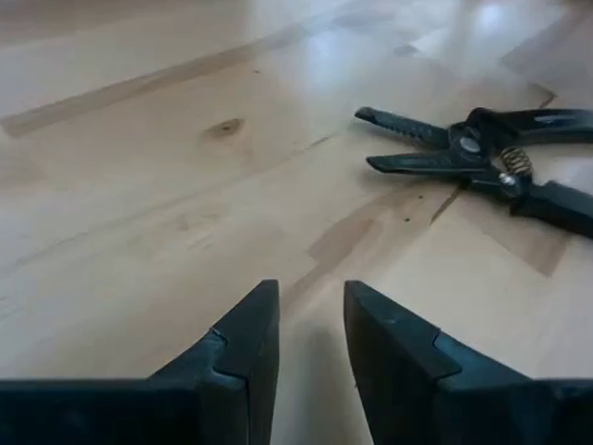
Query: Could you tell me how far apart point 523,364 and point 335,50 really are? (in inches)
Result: 7.1 inches.
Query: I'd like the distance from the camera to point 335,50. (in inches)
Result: 8.9 inches.
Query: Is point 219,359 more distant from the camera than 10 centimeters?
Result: No.
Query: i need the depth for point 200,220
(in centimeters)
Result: 12.7 centimeters.
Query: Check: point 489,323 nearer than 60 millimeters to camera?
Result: No.
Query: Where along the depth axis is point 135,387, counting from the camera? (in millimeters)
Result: 34 millimeters.
